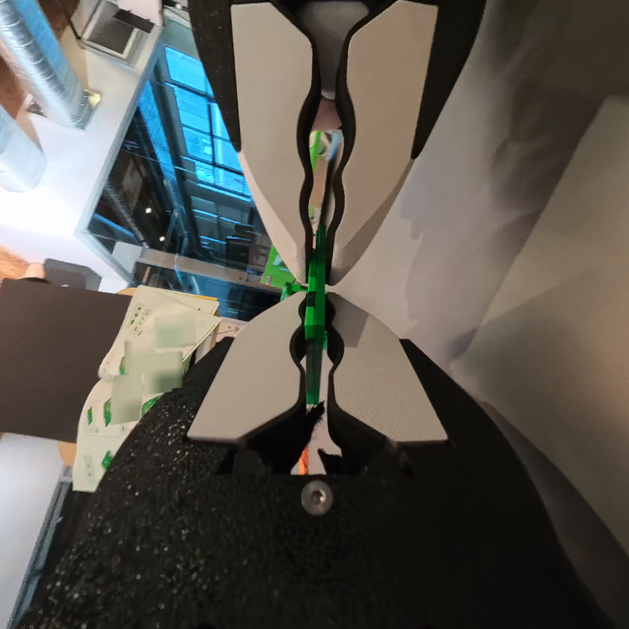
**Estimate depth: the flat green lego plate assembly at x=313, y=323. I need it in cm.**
Around 9.0 cm

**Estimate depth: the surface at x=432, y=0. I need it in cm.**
Around 8.0 cm

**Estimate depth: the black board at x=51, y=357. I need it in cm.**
Around 50.8 cm

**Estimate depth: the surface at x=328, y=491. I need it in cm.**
Around 5.1 cm

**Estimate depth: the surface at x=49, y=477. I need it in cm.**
Around 295.8 cm

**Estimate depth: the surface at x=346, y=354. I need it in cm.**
Around 8.9 cm

